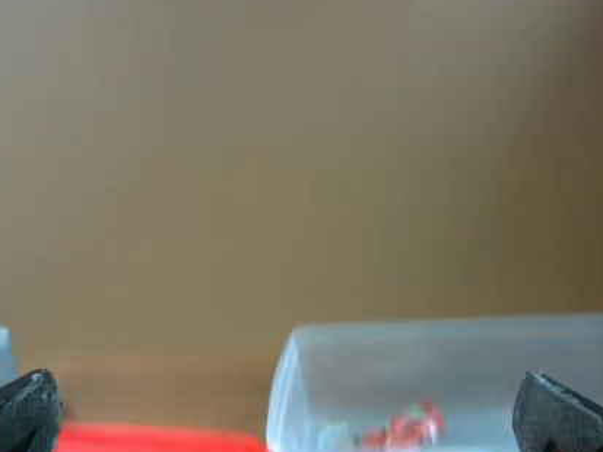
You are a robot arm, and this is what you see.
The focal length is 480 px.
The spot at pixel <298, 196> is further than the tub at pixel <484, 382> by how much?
15.9 cm
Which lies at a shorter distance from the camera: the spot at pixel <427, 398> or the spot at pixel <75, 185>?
the spot at pixel <427, 398>
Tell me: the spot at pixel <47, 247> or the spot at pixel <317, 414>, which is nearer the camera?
the spot at pixel <317, 414>
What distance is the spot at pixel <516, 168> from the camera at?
58.5 cm
